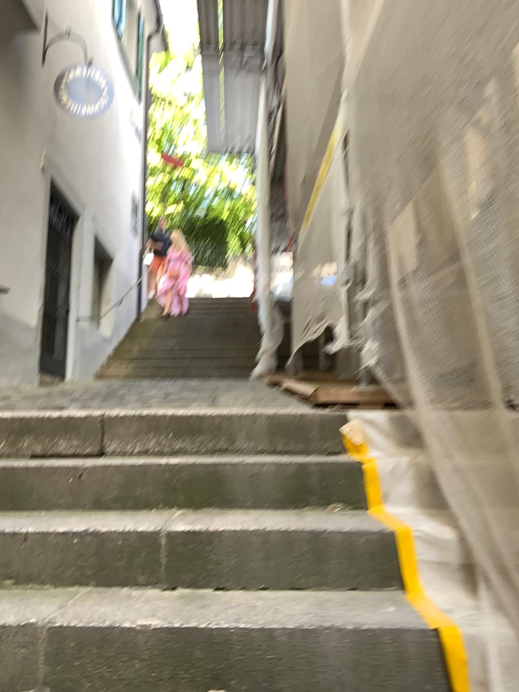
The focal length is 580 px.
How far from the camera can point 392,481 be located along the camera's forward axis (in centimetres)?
196

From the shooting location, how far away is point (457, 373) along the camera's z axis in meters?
1.59

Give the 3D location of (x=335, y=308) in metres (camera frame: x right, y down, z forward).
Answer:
(0.42, -0.20, 3.26)

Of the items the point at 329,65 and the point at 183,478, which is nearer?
the point at 183,478

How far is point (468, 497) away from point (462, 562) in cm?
21

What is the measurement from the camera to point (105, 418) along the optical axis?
2.24m

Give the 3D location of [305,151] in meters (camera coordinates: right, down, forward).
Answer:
(0.34, -1.46, 4.37)

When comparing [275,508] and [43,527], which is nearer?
[43,527]

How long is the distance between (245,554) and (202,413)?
27.9 inches

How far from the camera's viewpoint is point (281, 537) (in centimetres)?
165

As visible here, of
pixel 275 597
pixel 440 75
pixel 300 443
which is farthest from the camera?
pixel 300 443

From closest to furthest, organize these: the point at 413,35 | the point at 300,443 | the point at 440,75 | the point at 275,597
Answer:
1. the point at 275,597
2. the point at 440,75
3. the point at 413,35
4. the point at 300,443

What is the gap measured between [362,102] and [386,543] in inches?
71.2

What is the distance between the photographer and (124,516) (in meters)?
1.76

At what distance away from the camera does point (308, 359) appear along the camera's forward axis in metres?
4.46

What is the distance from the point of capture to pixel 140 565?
5.44 feet

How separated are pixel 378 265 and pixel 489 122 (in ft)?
3.21

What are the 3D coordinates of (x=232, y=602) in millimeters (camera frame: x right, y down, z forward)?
(-70, 640, 1428)

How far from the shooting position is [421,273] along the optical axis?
5.91 feet

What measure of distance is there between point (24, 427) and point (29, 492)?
1.00ft

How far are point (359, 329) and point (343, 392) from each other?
30 cm

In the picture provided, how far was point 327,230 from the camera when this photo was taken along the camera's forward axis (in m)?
3.66
